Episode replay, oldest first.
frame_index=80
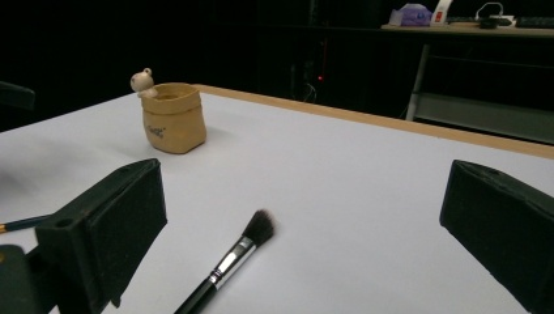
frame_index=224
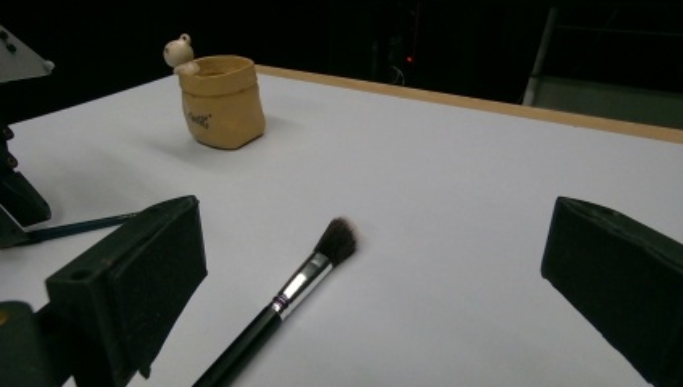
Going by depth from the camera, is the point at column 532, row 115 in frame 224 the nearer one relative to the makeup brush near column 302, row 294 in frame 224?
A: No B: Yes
A
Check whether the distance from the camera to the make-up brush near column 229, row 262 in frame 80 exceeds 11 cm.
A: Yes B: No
A
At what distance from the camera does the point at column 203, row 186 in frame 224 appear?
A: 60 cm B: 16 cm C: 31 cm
C
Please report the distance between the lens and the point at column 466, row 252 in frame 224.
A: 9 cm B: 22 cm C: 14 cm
B
